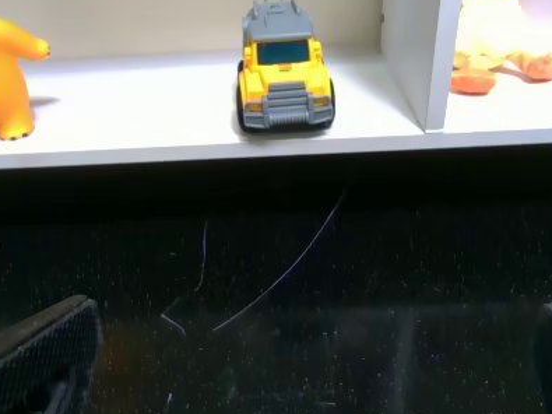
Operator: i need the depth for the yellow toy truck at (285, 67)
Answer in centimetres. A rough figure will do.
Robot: 27 centimetres
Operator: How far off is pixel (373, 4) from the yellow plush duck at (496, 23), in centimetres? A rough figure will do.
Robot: 13 centimetres
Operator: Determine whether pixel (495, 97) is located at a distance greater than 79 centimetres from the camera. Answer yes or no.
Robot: no
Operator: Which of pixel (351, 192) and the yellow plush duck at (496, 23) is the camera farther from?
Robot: pixel (351, 192)
